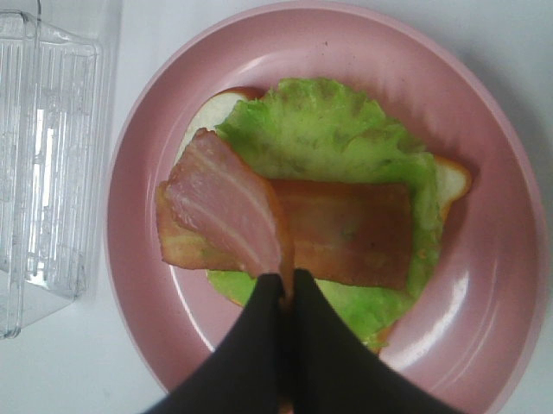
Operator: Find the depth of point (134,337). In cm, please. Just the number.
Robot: 23.1
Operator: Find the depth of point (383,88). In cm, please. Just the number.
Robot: 19.1
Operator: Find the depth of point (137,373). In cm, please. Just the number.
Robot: 27.5
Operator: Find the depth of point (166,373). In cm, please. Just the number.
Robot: 22.9
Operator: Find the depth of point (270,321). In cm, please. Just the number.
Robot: 9.1
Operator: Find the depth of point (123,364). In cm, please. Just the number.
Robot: 28.0
